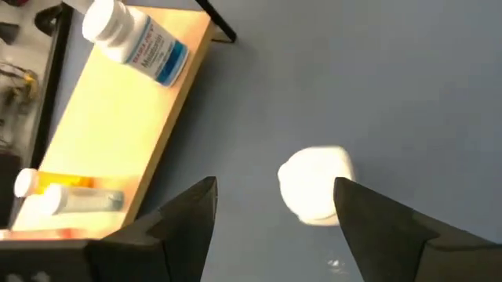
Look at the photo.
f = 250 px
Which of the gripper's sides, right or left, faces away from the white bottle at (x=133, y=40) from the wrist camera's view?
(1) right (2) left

1

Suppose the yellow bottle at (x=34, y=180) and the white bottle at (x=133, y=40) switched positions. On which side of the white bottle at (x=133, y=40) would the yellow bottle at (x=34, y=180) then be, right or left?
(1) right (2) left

1

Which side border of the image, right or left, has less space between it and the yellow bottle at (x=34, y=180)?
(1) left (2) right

1

